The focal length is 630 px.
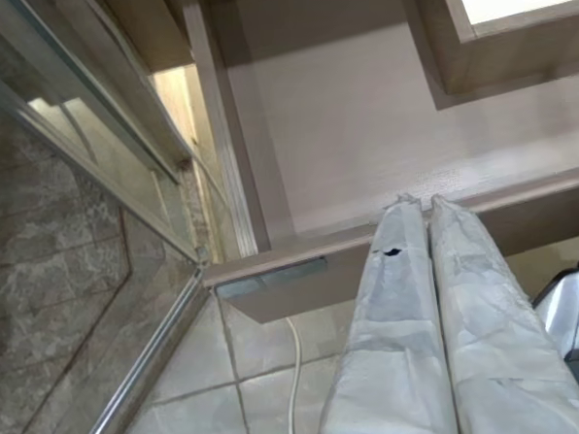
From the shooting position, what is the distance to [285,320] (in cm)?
94.5

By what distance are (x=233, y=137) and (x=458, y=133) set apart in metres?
0.268

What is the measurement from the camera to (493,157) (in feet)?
2.356

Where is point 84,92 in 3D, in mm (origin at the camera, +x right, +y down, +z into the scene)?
(-209, -127, 685)

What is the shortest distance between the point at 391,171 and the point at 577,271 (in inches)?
9.65

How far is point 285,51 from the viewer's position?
78.4cm

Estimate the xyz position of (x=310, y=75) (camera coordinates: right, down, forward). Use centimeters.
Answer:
(2.8, -17.1, 77.1)

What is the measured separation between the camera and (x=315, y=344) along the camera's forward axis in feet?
3.051

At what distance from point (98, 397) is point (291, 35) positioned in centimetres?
57.2

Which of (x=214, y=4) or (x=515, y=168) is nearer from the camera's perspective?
(x=515, y=168)

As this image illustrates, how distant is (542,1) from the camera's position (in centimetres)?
80.5

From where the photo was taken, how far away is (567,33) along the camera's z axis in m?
0.662

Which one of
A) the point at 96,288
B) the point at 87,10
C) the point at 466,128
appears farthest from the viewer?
the point at 96,288

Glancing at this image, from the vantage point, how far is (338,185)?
0.729m

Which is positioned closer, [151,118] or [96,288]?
[151,118]

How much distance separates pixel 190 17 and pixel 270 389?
0.525m

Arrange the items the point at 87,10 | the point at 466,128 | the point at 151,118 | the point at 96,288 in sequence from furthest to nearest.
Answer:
the point at 96,288 → the point at 151,118 → the point at 466,128 → the point at 87,10

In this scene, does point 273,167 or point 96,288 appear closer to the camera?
point 273,167

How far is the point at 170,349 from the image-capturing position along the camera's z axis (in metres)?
0.941

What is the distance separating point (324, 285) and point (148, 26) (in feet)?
1.278

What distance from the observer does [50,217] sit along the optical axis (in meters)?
1.027

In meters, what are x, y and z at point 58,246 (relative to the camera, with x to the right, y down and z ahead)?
(-0.349, 0.048, 1.009)

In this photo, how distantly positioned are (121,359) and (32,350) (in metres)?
0.134
